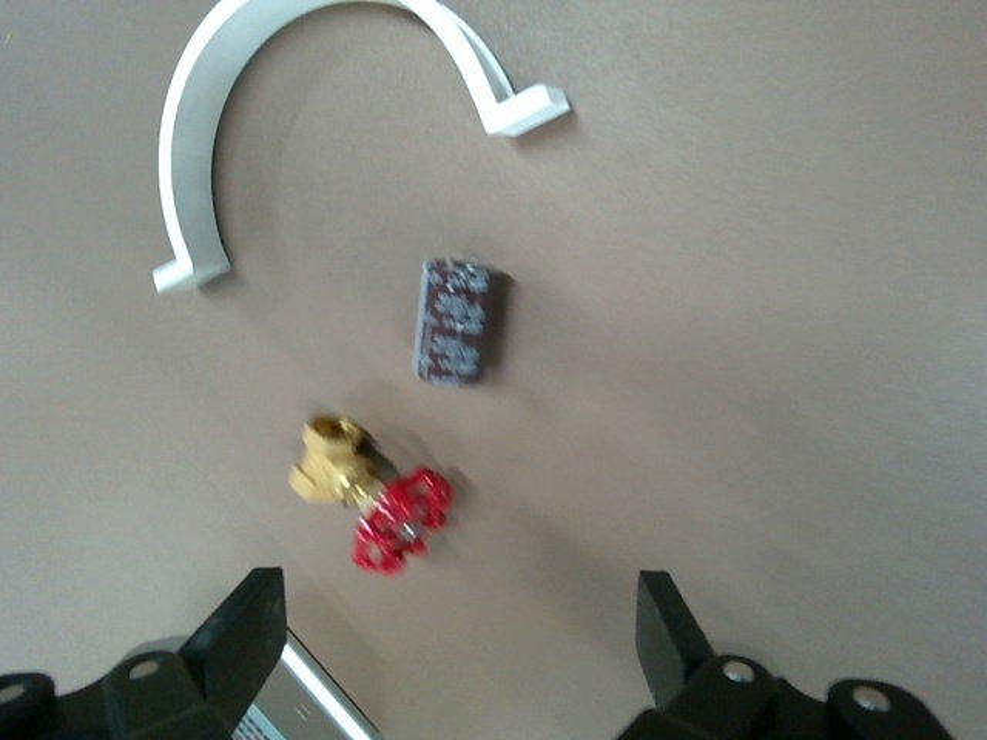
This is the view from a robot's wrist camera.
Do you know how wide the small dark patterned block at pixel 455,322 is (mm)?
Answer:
Looks like 27 millimeters.
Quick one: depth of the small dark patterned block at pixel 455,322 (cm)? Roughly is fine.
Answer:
It's 23 centimeters away.
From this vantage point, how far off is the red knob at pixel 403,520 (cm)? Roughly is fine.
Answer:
Depth: 24 centimeters.
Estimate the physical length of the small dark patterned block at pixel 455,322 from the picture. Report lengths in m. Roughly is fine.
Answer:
Estimated 0.05 meters.
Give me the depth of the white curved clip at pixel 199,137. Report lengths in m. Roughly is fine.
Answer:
It's roughly 0.26 meters from the lens.
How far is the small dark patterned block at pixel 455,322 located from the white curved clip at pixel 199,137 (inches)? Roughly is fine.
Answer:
roughly 6 inches
